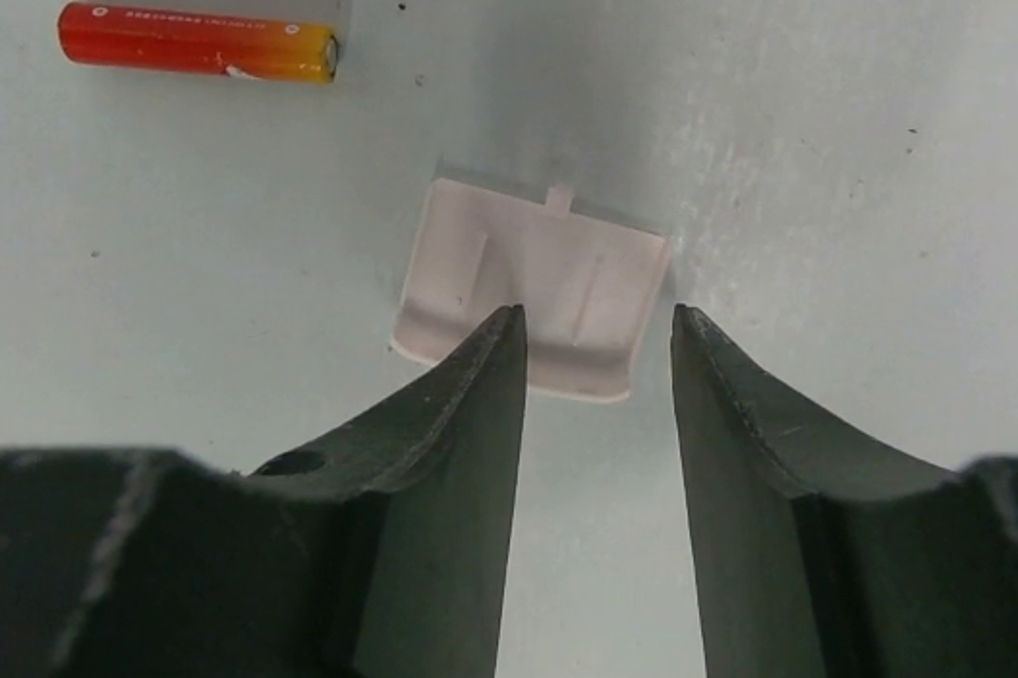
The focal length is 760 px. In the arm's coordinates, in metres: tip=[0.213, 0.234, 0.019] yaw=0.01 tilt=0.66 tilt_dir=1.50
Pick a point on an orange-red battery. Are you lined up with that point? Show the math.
Orange-red battery: pixel (99, 33)
Where the gripper would land if it went straight down: (595, 315)
Offset right in the image ≈ -0.082 m
Offset up in the image ≈ 0.057 m
Image right, in the arm's axes = (cos(yaw), sin(yaw)) = (cos(0.01), sin(0.01)) = (1.000, 0.010)
Image up, in the arm's axes = (-sin(yaw), cos(yaw)) = (-0.010, 1.000)
Move = offset right × image right + offset up × image up = -0.082 × (1.000, 0.010) + 0.057 × (-0.010, 1.000) = (-0.083, 0.056) m
New position = tip + move = (0.213, 0.234) + (-0.083, 0.056) = (0.130, 0.290) m
Distance to move = √((-0.083)² + 0.056²) = 0.100 m
Lined up (within 0.02 m)? 0.100 ≥ 0.02, so no
